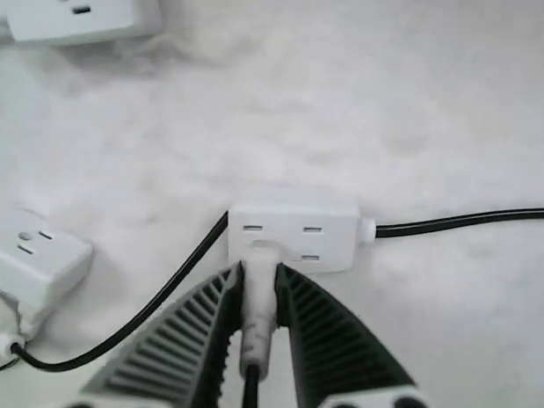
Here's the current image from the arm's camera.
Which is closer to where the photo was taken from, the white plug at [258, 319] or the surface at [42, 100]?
the white plug at [258, 319]

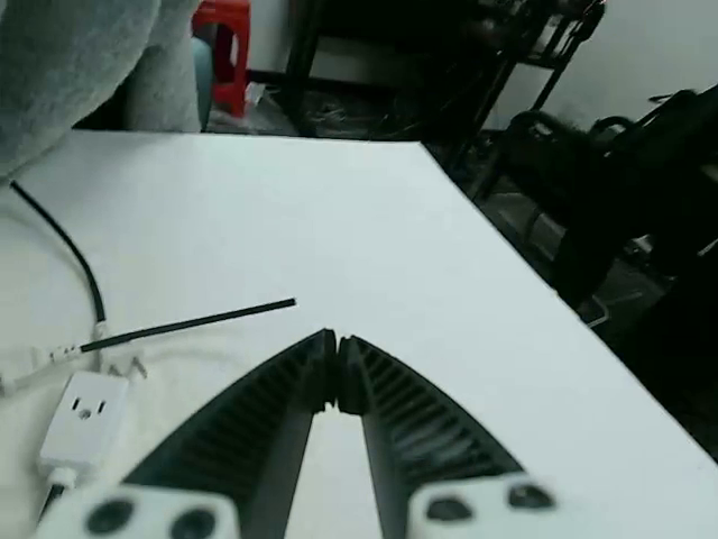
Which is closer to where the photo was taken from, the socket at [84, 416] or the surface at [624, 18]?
the socket at [84, 416]

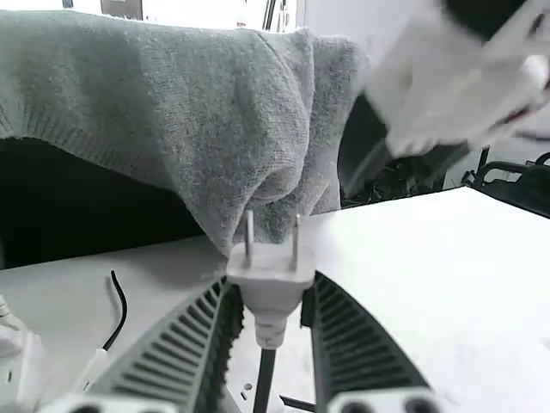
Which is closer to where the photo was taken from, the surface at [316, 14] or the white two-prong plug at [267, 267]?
the white two-prong plug at [267, 267]

